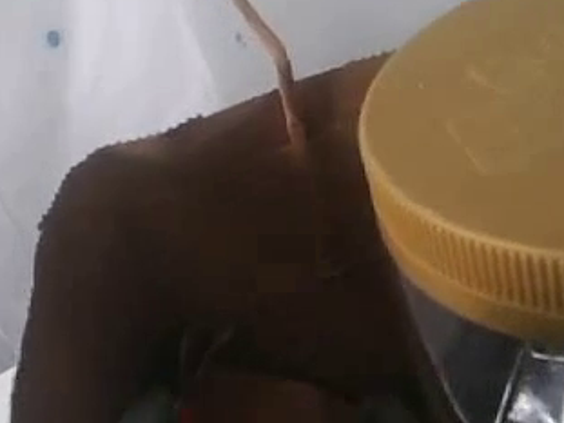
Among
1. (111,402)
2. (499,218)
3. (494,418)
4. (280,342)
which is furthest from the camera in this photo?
(280,342)

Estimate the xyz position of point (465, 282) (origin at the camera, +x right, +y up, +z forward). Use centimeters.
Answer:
(2.8, -1.1, 14.0)

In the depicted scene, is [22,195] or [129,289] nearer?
[129,289]

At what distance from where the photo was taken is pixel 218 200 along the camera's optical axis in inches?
8.29

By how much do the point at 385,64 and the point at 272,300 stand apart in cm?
7.7

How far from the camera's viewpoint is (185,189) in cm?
20.6

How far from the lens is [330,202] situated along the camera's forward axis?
8.56 inches

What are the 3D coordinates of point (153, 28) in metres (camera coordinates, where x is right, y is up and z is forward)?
(-0.087, 0.124, 0.603)

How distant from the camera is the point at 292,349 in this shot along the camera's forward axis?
240 mm

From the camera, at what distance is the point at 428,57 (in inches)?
6.92

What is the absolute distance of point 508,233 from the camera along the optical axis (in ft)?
0.433

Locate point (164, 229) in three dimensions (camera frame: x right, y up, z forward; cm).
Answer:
(-2.8, -0.4, 20.9)

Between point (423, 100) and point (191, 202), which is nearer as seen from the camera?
point (423, 100)

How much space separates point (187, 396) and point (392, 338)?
59 millimetres

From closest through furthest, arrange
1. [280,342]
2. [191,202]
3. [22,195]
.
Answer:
1. [191,202]
2. [280,342]
3. [22,195]

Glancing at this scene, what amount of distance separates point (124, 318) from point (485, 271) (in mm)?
94

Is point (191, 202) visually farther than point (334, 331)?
No

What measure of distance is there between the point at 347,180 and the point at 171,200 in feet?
0.139

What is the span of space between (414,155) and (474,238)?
2.3cm

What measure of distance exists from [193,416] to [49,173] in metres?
0.446

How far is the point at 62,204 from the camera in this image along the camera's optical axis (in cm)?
19.0

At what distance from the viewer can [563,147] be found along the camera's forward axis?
143 mm

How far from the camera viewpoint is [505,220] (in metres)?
0.134
